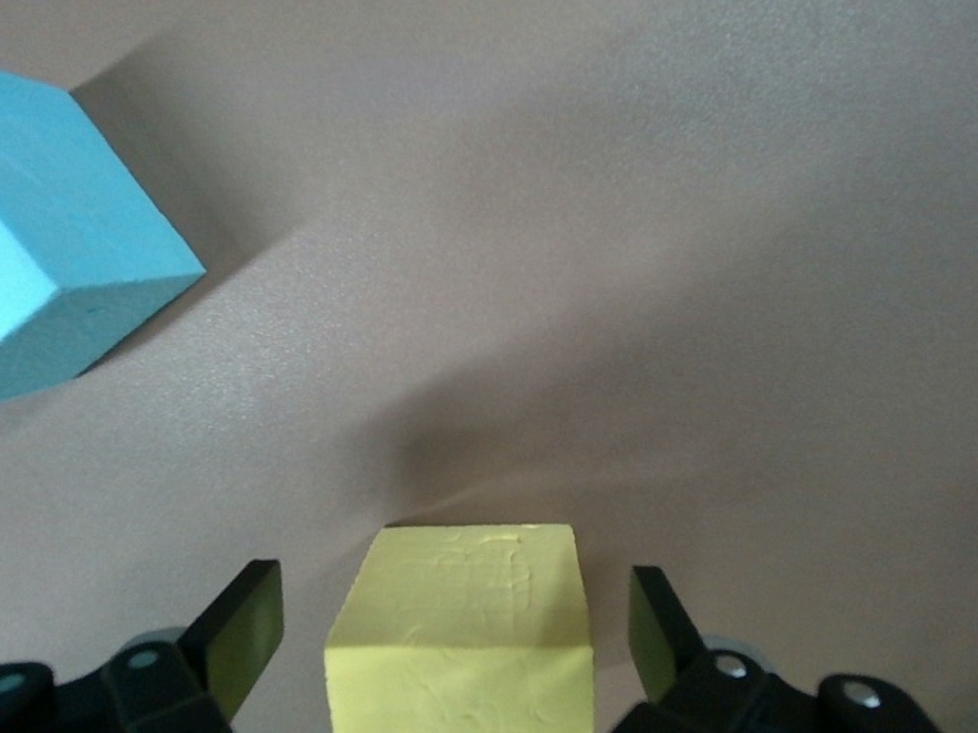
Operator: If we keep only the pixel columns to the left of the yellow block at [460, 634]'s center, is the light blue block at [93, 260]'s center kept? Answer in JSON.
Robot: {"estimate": "yes"}
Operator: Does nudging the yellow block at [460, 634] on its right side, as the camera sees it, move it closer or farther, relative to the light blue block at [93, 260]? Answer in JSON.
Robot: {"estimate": "closer"}
